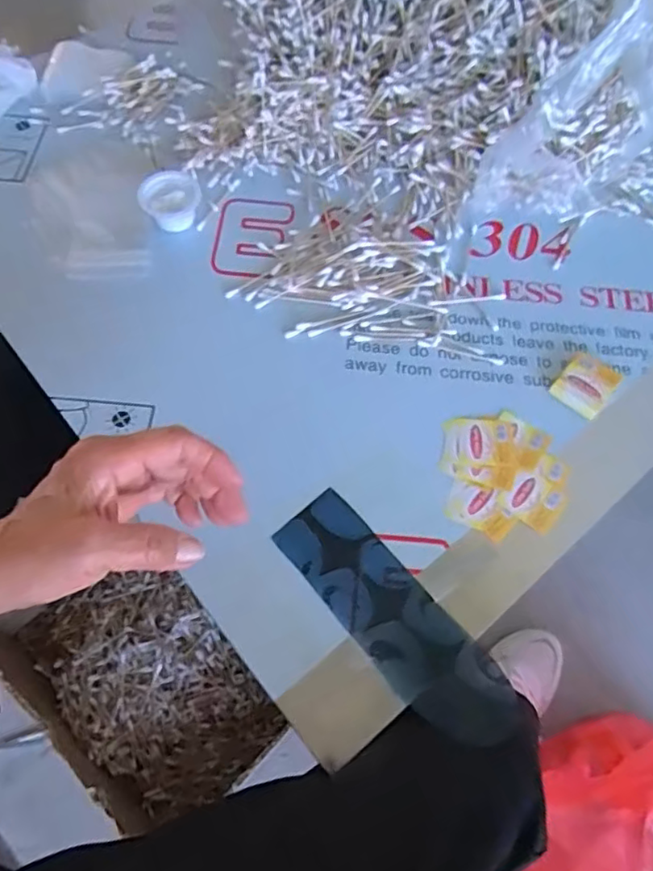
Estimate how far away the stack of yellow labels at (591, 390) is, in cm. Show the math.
Edge pixels: (602, 362), (570, 409)
Actual span ≈ 4.7 cm
Span in the image = √((602 - 570)² + (409 - 362)²) = 57 px
Focal length ≈ 600 px
Distance = focal length × actual span / span in the image = 600 × 4.7 / 57 = 49.5 cm
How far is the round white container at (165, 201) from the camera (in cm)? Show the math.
Edge pixels: (137, 199), (201, 199)
Actual span ≈ 5.9 cm
Span in the image = 201 - 137 = 64 px
Distance = focal length × actual span / span in the image = 600 × 5.9 / 64 = 55.3 cm
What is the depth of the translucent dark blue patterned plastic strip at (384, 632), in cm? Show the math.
Edge pixels: (295, 516), (503, 741)
Actual span ≈ 20.8 cm
Span in the image = √((503 - 295)² + (741 - 516)²) = 306 px
Distance = focal length × actual span / span in the image = 600 × 20.8 / 306 = 40.8 cm
